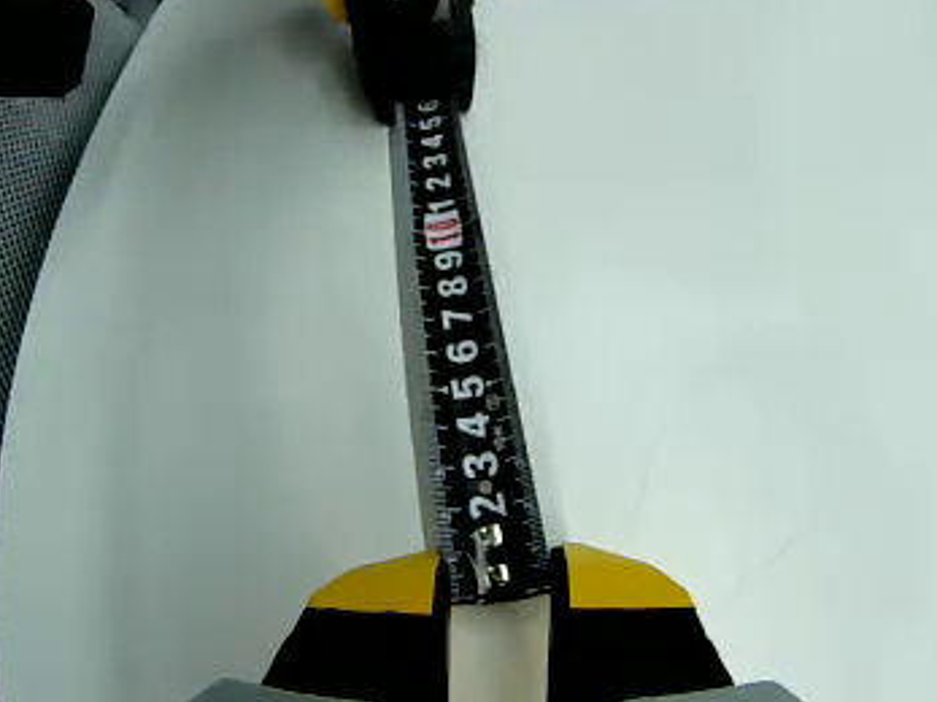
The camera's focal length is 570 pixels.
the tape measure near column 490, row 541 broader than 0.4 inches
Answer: Yes.
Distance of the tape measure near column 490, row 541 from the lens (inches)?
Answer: 4.6
